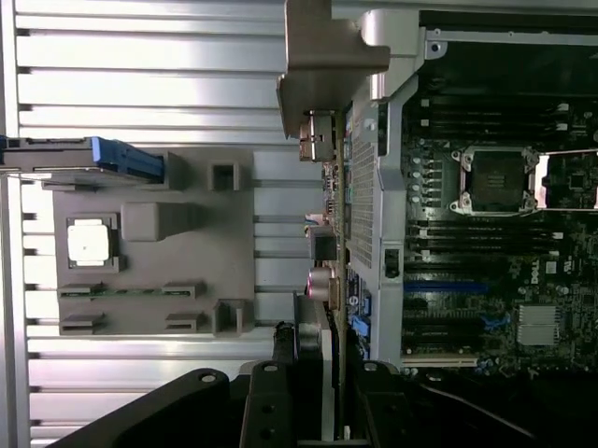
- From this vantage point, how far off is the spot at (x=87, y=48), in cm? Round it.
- About 40 centimeters.
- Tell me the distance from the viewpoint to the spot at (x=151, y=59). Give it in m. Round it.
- About 0.40 meters.
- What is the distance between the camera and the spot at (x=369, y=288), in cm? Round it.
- About 28 centimeters.
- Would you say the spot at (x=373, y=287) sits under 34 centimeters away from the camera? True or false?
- True.
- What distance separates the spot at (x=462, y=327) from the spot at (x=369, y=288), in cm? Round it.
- About 19 centimeters.
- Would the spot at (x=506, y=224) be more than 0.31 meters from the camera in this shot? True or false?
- True.
